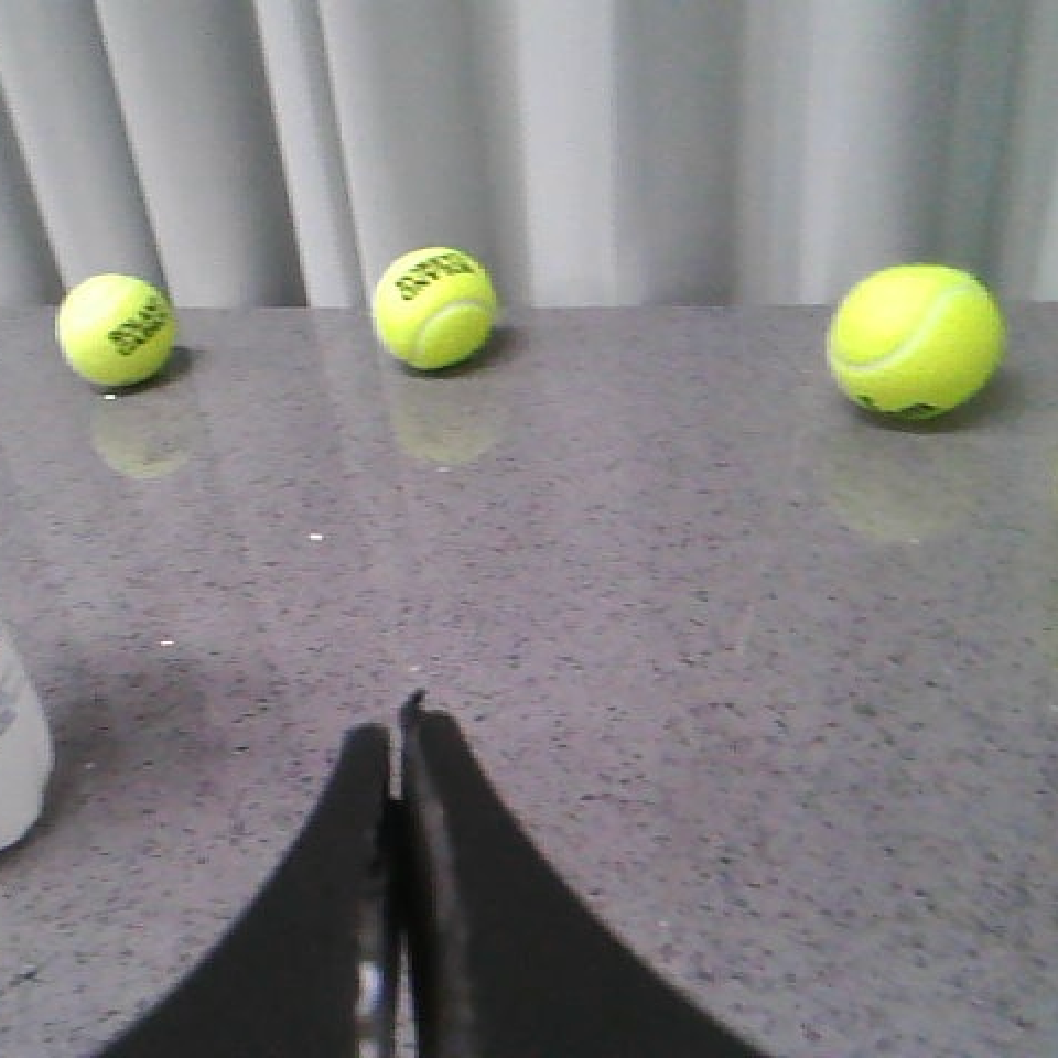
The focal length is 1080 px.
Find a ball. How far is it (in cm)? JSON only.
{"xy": [915, 329], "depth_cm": 45.1}
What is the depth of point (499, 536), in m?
0.461
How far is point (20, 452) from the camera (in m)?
0.620
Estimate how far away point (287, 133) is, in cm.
68.1
